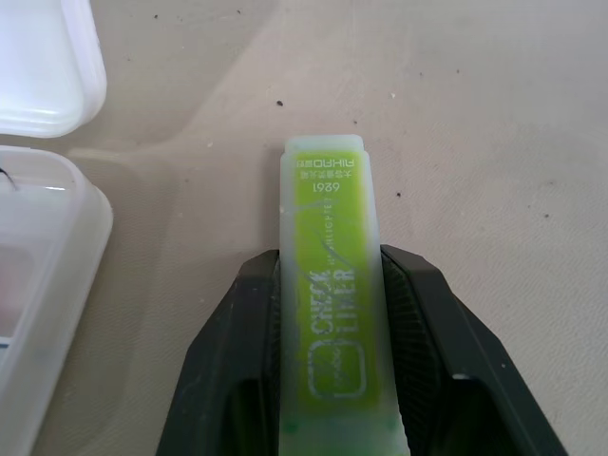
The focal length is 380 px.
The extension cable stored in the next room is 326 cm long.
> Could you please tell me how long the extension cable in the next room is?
The extension cable is 326 cm long.
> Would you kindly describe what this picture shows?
A dark gripper holds a slim, pale item with a yellow-green printed label above a beige surface dotted with dark specks, with white plastic containers at the left.
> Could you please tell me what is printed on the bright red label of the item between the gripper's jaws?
The label is green, not red.
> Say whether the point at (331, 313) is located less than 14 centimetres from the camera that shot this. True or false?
true
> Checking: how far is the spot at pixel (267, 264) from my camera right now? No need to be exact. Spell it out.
nine centimetres
